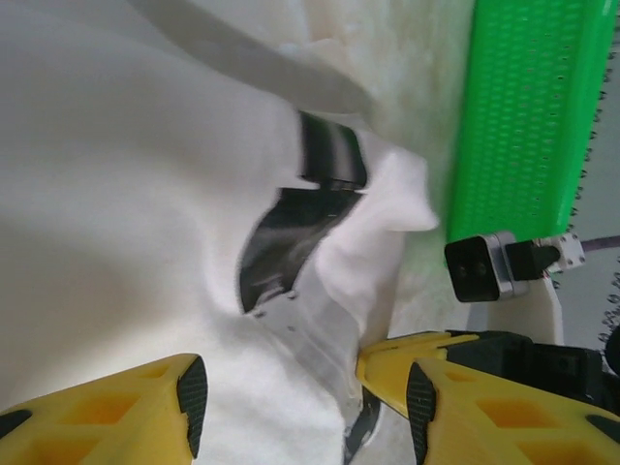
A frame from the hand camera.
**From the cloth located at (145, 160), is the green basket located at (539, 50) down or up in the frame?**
up

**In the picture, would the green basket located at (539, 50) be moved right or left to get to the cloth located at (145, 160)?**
left

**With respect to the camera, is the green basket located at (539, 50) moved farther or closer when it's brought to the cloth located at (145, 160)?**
closer

